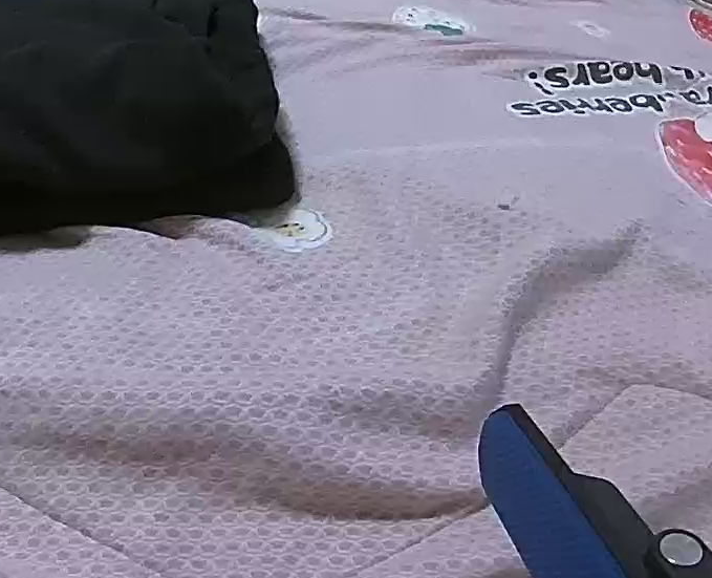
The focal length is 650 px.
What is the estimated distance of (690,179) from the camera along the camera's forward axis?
0.308 m

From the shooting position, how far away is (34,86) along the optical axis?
23.0 cm

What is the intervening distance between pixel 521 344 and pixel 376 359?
47mm

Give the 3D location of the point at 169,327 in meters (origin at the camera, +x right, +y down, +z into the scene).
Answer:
(-0.060, 0.013, 0.202)

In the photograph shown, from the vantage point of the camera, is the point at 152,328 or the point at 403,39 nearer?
the point at 152,328

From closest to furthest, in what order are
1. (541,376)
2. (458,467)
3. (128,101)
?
(458,467)
(541,376)
(128,101)

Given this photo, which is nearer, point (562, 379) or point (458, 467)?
point (458, 467)

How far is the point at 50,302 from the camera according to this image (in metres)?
0.203

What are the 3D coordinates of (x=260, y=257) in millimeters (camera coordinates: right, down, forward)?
(-35, -11, 232)

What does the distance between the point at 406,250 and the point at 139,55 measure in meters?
0.134

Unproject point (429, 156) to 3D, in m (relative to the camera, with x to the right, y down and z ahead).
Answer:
(0.036, -0.062, 0.301)

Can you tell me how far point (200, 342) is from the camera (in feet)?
0.650

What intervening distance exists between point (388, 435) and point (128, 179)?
0.138 metres

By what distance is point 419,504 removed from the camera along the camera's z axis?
0.168m

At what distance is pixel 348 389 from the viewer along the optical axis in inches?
7.30

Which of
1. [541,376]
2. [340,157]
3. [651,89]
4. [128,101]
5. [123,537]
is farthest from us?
[651,89]

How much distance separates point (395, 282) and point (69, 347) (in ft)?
0.365

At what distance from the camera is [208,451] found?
0.168m

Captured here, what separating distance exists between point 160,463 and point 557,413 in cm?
11.7

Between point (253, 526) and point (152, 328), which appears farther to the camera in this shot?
point (152, 328)

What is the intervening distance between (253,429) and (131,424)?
0.112 feet

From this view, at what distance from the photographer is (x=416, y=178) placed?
279 mm

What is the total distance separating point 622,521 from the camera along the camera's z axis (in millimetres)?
81
